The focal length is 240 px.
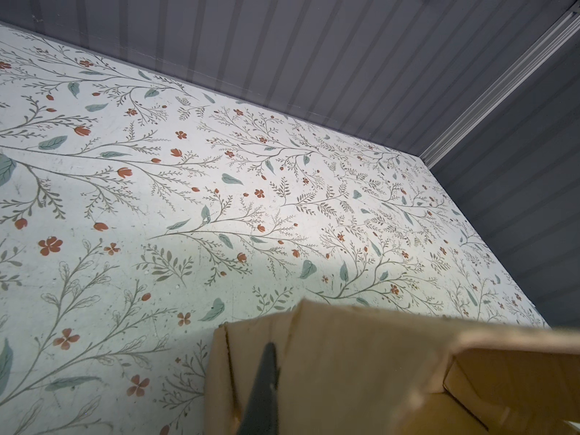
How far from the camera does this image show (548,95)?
62.6cm

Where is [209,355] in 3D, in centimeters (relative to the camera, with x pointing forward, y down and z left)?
(21.1, 11.3, 7.1)

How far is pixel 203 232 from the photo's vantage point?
0.279 meters

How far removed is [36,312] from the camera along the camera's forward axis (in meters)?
0.172

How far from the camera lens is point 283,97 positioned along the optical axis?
56.8 cm

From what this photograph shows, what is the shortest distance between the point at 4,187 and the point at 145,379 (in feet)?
0.683

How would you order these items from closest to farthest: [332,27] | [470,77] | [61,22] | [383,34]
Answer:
[61,22] < [332,27] < [383,34] < [470,77]

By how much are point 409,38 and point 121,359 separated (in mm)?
701

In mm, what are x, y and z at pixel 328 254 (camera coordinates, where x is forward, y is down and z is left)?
(355, 50, -54)

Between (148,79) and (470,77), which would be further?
(470,77)

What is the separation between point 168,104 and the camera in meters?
0.382

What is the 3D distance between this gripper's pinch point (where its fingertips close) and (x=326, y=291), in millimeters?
230

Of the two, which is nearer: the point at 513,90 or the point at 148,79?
the point at 148,79

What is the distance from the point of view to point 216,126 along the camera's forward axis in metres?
0.408

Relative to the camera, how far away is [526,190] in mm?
645

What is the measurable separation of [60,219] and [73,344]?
0.110 m

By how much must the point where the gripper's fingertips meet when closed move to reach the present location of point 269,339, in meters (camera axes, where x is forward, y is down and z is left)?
(0.007, -0.004, 0.003)

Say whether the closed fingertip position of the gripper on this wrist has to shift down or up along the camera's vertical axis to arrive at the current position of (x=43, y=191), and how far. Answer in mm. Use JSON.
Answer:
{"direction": "up", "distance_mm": 74}

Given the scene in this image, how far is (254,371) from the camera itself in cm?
11.2

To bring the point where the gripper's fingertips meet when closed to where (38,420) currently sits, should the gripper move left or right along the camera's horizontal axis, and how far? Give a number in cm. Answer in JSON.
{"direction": "left", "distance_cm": 15.3}

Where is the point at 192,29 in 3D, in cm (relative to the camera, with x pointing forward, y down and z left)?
(42.3, -31.1, 17.4)

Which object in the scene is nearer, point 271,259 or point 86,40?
point 271,259

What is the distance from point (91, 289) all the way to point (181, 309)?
0.074m

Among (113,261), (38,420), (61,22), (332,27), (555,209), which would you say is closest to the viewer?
(38,420)

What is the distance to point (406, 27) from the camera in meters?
0.522

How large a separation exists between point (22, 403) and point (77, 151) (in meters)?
0.225

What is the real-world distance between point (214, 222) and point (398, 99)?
0.599m
